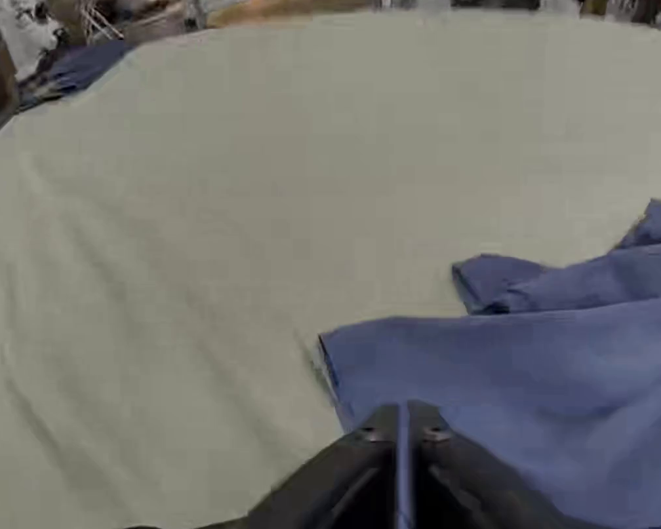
Roughly how far is the spot at x=479, y=254 from the spot at x=605, y=512 in the actual scene (inches)? Answer in JSON.
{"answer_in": 6.5}
Which is farther from the spot the photo was taken from, the spot at x=479, y=254 or the spot at x=605, y=512? Answer in JSON.
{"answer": "spot at x=479, y=254"}
Of the spot at x=315, y=210 and the spot at x=306, y=370, which lies nearer to the camera? Answer in JSON.
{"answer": "spot at x=306, y=370"}
How far does the camera sit from the spot at x=355, y=107 (inches)? Answer in JSON.
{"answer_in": 13.6}
Need the farther of the spot at x=285, y=190 and the spot at x=296, y=31 from the camera. Answer in JSON.
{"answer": "spot at x=296, y=31"}
